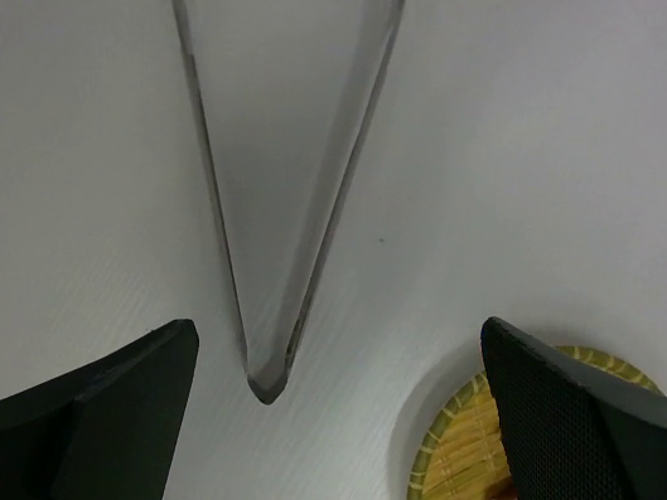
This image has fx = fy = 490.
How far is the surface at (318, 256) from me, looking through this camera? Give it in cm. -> Seen from the camera, the surface at (318, 256) lies at a depth of 28.0 centimetres.
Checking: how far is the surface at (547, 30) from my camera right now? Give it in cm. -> The depth at the surface at (547, 30) is 29.8 centimetres.
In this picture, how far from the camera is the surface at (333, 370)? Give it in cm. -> The depth at the surface at (333, 370) is 28.1 centimetres.
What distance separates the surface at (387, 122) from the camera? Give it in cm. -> The range from the camera to the surface at (387, 122) is 28.6 centimetres.
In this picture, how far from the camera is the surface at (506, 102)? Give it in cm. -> From the viewpoint of this photo, the surface at (506, 102) is 29.5 centimetres away.
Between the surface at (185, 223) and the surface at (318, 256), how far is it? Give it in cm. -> The straight-line distance between the surface at (318, 256) and the surface at (185, 223) is 7.5 centimetres.
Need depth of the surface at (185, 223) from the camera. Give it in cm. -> The depth at the surface at (185, 223) is 27.1 centimetres.
